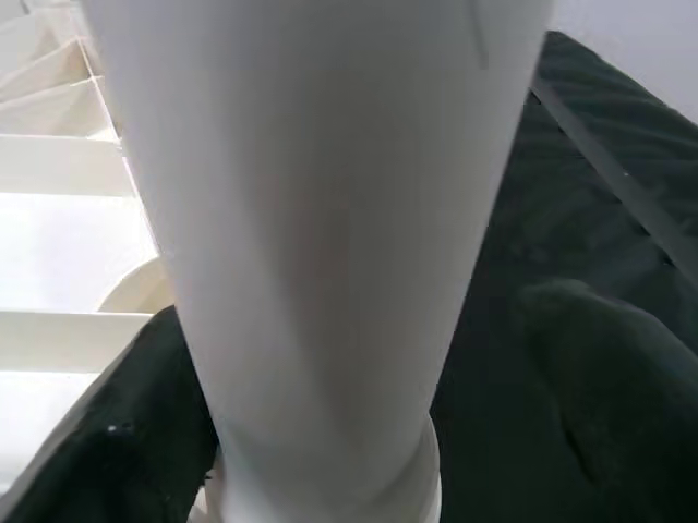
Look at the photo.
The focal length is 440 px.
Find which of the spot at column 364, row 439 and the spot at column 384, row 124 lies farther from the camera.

The spot at column 364, row 439.

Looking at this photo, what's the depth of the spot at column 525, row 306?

3.6 inches.

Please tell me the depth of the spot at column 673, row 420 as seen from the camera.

2.4 inches.

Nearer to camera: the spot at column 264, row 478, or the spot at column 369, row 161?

The spot at column 369, row 161.

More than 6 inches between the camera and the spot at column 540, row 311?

No.

